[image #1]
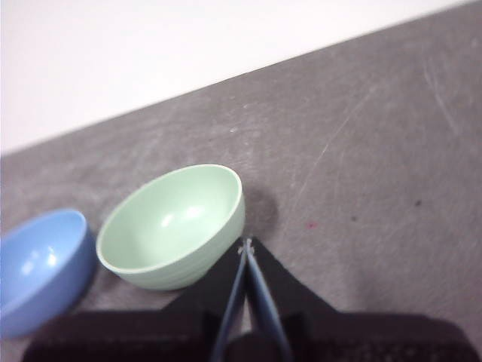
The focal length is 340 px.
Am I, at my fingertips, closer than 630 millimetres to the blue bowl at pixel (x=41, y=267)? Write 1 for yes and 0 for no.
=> 1
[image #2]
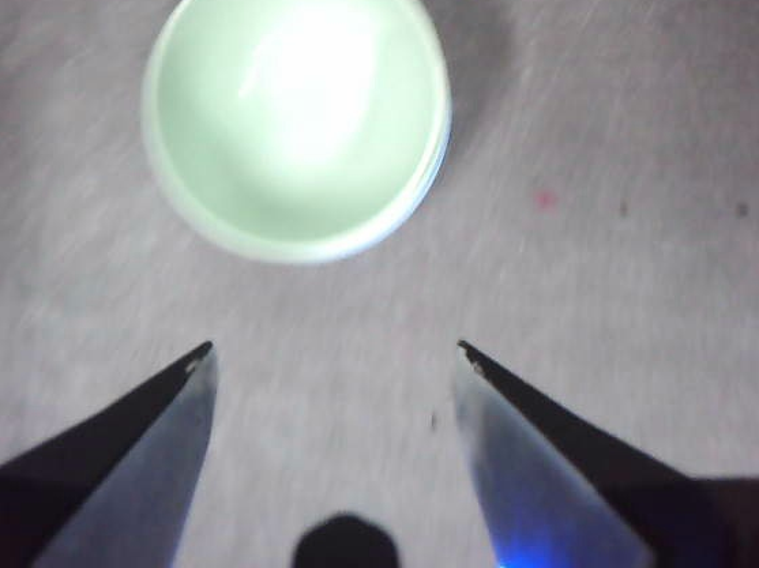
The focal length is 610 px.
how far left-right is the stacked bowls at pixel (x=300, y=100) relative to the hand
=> left: 19 millimetres
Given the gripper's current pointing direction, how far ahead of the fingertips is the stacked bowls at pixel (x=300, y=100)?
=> 223 millimetres
